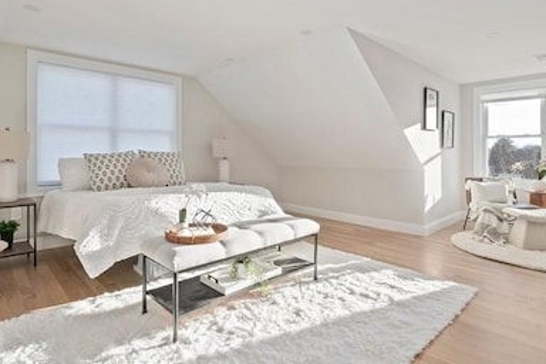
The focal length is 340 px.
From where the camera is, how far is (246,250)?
2279mm

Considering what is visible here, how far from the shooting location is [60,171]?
363 cm

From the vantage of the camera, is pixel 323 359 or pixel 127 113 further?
pixel 127 113

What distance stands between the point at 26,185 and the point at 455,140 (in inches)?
233

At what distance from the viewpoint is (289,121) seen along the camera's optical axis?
5.02 metres

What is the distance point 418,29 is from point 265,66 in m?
1.82

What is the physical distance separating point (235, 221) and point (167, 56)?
7.59 feet

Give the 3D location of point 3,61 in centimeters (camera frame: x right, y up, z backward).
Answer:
(-283, 128, -346)

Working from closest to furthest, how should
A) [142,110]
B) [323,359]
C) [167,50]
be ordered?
[323,359]
[167,50]
[142,110]

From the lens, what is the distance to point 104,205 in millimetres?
2791

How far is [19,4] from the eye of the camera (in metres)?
2.65

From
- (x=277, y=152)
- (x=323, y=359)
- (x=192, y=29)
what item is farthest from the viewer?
(x=277, y=152)

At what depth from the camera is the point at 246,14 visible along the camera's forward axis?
9.42 ft

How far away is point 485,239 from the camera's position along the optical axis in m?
4.03

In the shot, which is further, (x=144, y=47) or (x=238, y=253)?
(x=144, y=47)

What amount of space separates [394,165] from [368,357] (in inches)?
132

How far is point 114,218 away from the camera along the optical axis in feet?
8.78

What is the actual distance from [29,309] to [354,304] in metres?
2.23

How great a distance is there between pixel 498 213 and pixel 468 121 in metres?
2.02

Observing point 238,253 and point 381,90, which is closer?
point 238,253

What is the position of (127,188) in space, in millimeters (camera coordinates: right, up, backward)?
(-1582, -48, -3694)

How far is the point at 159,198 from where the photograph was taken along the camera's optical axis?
2869 millimetres

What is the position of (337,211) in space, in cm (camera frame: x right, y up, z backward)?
(105, -44, -552)
